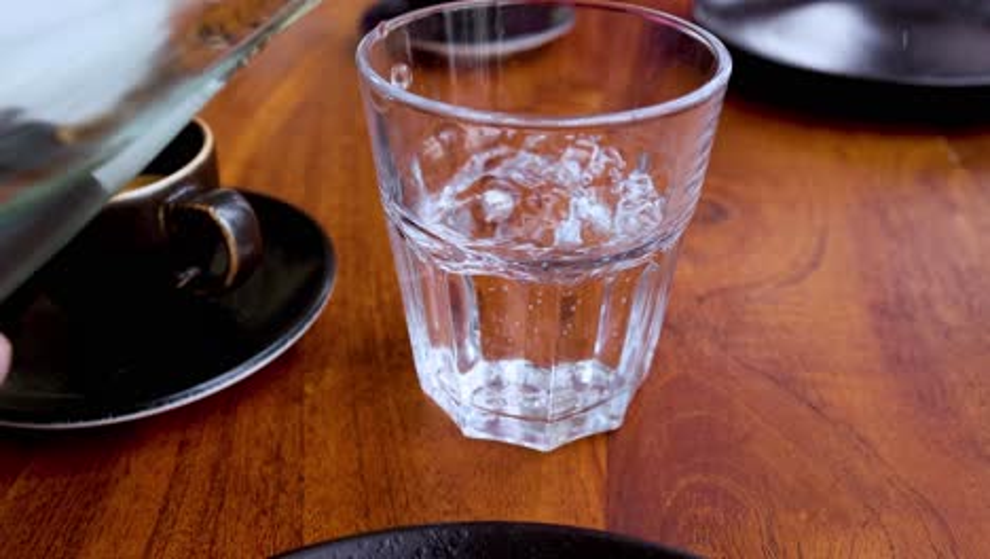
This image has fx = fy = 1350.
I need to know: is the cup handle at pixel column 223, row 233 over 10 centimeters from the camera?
yep
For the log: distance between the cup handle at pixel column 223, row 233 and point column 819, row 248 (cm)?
17.9 centimeters
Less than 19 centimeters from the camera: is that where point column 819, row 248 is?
nope
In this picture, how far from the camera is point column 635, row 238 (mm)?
333 millimeters
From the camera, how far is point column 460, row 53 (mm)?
384 millimeters
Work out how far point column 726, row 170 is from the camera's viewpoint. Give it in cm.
45.9 centimeters
